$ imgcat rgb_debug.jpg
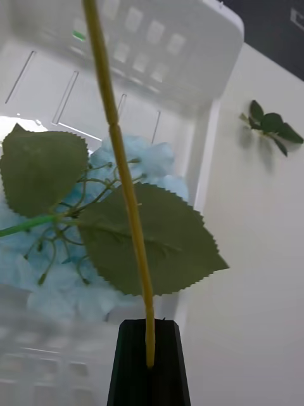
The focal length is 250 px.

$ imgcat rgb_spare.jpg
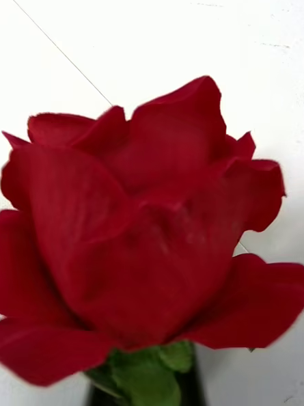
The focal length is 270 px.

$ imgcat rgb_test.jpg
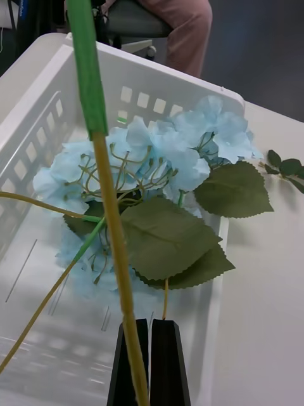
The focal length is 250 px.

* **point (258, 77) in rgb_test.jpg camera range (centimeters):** 186.8
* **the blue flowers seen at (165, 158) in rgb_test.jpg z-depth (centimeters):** 25.7
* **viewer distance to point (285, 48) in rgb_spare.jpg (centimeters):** 12.2
